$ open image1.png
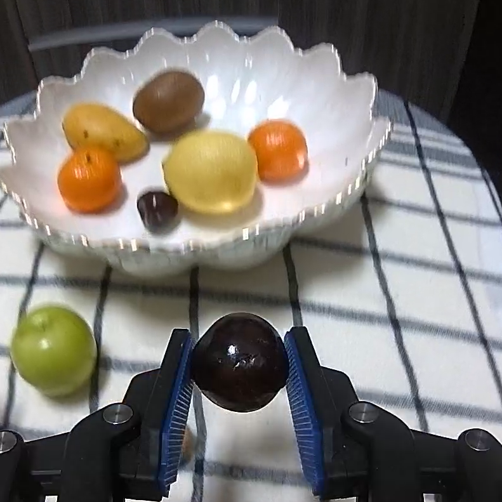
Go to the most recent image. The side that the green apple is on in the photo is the left.
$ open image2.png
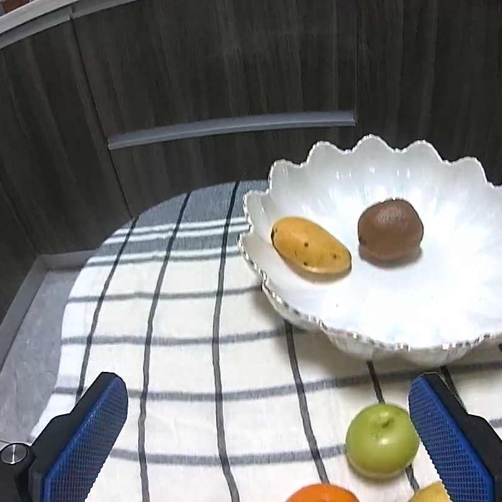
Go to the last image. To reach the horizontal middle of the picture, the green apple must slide left.
